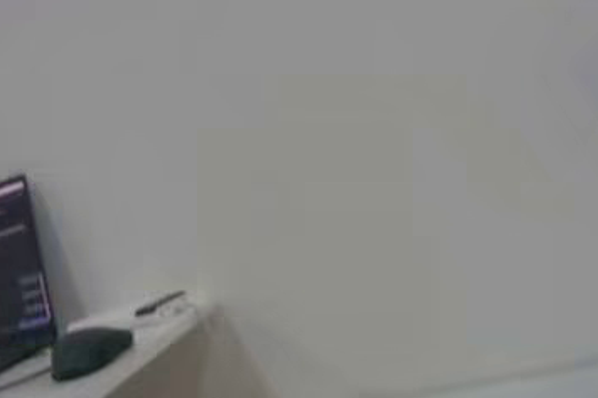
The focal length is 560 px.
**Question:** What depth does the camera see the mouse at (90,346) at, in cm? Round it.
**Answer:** 58 cm

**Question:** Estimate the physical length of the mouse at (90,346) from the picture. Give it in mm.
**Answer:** 85 mm

